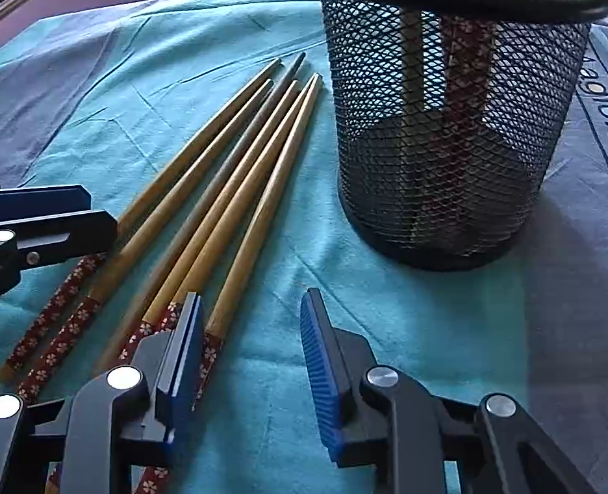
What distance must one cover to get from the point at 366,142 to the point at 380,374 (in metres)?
0.06

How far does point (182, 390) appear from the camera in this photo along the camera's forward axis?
0.08 metres

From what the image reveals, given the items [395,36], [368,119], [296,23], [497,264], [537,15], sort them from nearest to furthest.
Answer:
[537,15] < [395,36] < [368,119] < [497,264] < [296,23]

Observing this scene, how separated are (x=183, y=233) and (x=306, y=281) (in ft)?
0.17

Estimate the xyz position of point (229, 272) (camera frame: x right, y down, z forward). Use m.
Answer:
(-0.026, 0.009, 0.139)

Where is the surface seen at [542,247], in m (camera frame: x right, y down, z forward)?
(0.090, 0.002, 0.131)

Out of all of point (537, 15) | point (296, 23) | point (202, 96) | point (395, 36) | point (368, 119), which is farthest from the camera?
point (296, 23)

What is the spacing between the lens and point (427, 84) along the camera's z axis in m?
0.08

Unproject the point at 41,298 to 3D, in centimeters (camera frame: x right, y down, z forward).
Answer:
(-11.0, 2.5, 14.3)

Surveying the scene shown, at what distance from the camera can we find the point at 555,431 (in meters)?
0.10

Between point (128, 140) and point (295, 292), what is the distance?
0.13 metres

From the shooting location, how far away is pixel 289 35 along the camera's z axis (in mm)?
226

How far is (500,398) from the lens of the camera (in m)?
0.07

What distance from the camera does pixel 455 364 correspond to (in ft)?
0.38

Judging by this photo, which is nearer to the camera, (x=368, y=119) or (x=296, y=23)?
(x=368, y=119)

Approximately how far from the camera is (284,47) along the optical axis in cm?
22.1

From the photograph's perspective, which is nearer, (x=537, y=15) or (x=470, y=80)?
(x=537, y=15)

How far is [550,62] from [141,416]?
4.52 inches

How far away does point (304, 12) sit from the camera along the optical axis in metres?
0.23

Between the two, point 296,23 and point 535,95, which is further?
point 296,23

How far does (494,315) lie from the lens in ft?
0.40

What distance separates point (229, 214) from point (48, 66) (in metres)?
0.25

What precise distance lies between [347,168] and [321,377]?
7.2cm
